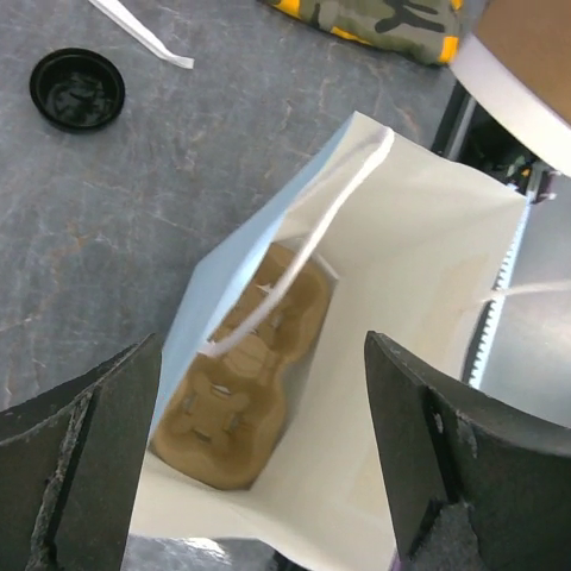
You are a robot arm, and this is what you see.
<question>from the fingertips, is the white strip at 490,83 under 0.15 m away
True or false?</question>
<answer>True.</answer>
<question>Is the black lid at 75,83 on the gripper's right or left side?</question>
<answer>left</answer>
